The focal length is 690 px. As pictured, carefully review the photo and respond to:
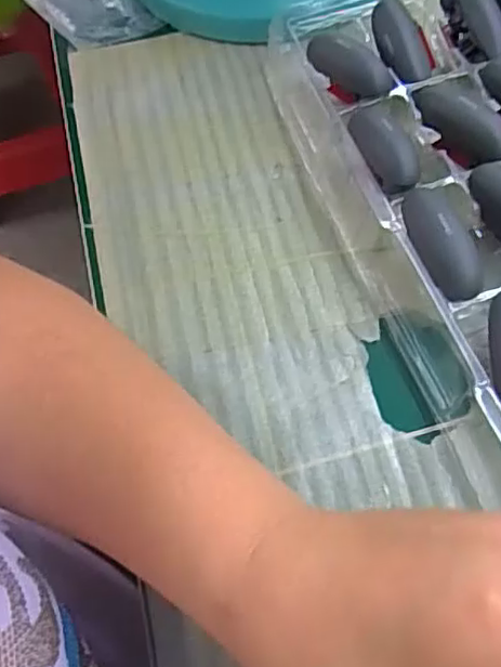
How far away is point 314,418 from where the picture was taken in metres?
0.336

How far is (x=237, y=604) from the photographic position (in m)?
0.208

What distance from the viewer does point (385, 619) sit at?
0.184 m

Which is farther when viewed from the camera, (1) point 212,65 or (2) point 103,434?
(1) point 212,65

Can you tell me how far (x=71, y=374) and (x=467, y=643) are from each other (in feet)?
0.556

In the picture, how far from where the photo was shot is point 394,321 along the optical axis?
36.0 cm

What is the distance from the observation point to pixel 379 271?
0.376 meters

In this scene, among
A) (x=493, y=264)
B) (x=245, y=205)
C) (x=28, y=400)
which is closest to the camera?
(x=28, y=400)

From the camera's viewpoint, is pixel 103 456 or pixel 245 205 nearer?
pixel 103 456

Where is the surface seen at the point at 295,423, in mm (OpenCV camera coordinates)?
(23, 44, 335)

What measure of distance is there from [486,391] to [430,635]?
14.5cm

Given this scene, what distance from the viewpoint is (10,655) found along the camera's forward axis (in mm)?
216

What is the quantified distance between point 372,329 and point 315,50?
182 millimetres

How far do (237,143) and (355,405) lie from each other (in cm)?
18.4

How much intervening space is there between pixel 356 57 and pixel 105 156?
163mm

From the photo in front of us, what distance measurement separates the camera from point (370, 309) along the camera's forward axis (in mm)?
363

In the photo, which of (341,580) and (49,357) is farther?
(49,357)

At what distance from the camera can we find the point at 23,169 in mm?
1260

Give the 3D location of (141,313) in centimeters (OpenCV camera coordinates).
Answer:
(-5.7, -1.1, 37.3)

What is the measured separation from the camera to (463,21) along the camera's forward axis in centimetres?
41.4

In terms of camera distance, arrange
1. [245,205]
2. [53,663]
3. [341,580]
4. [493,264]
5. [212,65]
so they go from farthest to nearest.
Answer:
[212,65], [245,205], [493,264], [53,663], [341,580]

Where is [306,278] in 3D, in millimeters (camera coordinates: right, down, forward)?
(31, -30, 377)
